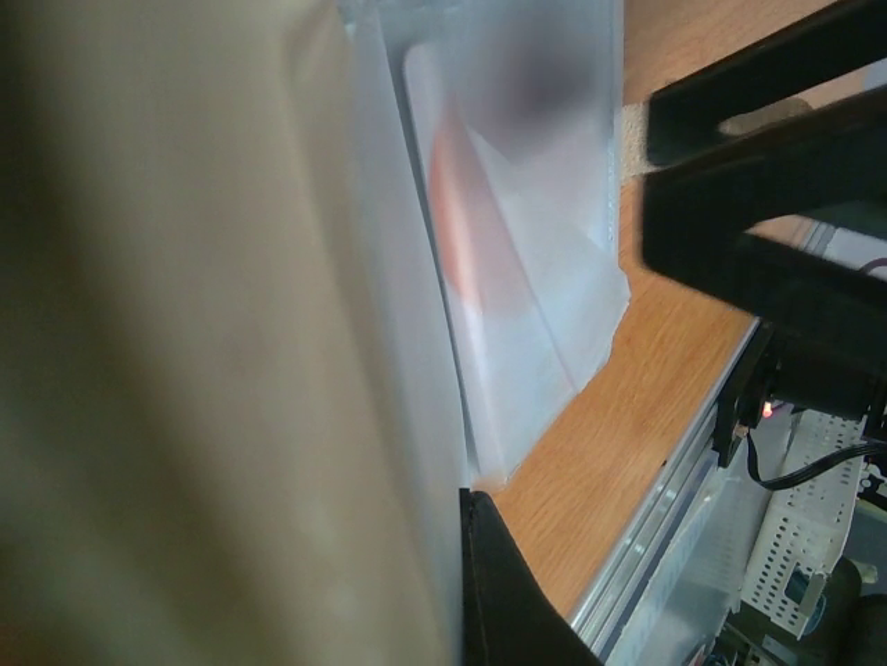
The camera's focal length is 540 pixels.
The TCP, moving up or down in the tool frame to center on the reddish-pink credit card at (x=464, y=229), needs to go 4.6 cm up.
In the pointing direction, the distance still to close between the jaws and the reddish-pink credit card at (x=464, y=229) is 2.4 cm.
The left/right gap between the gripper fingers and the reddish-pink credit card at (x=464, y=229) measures 0.4 cm to the right.
